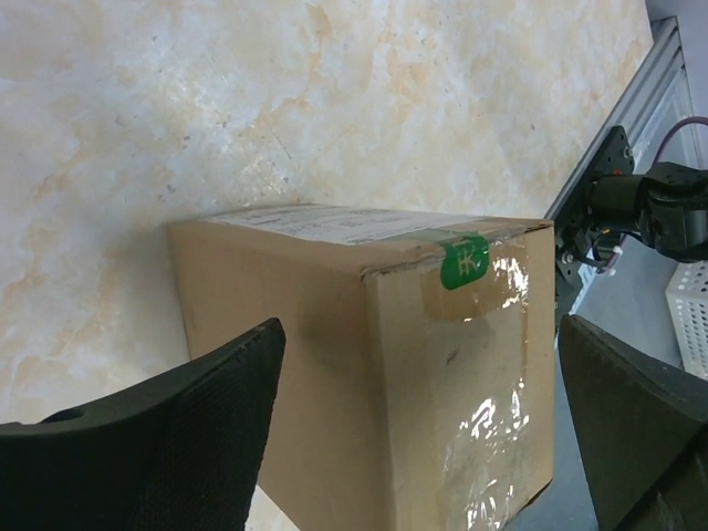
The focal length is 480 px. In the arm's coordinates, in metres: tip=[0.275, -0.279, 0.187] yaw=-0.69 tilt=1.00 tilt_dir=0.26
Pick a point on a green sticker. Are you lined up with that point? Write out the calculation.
Green sticker: pixel (464, 261)
Going straight down, the gripper lands at: (423, 327)
Offset right in the image ~ 0.010 m
Offset up in the image ~ 0.021 m
Image right, in the arm's axes = (cos(yaw), sin(yaw)) = (cos(-0.69), sin(-0.69)) = (0.771, -0.637)
Image up, in the arm's axes = (-sin(yaw), cos(yaw)) = (0.637, 0.771)
Move = offset right * image right + offset up * image up = 0.010 * (0.771, -0.637) + 0.021 * (0.637, 0.771) = (0.021, 0.010) m
Target = tip + move = (0.275, -0.279) + (0.021, 0.010) = (0.296, -0.269) m
Distance to move = sqrt(0.021**2 + 0.010**2) = 0.023 m
Lined up (within 0.02 m)? 0.023 >= 0.02, so no
